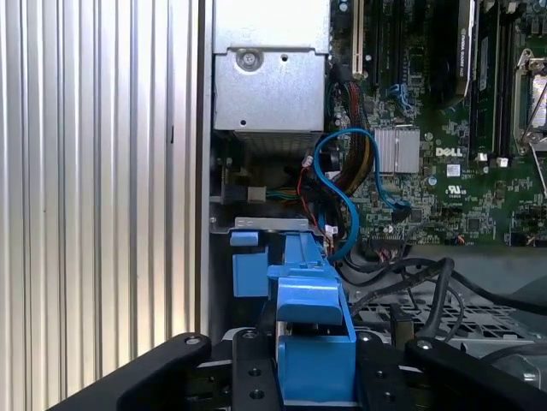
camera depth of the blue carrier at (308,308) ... 10.4 centimeters
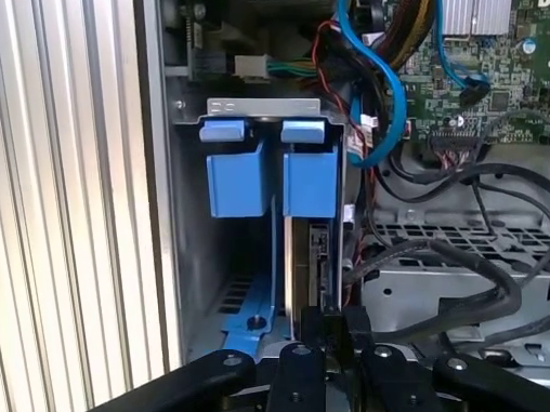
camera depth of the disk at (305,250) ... 18.3 centimeters
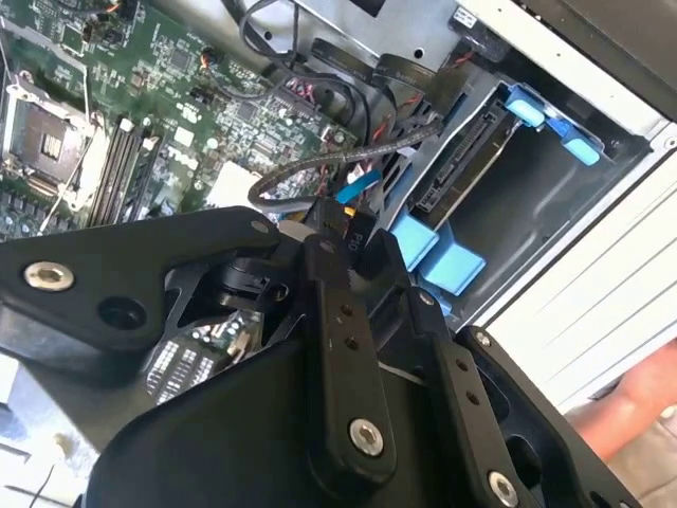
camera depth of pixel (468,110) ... 19.0 centimeters
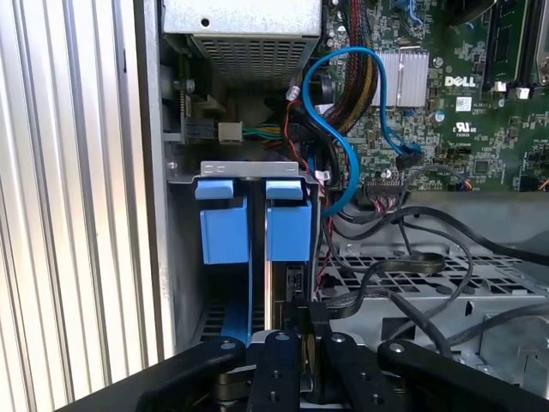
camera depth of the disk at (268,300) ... 17.3 centimeters
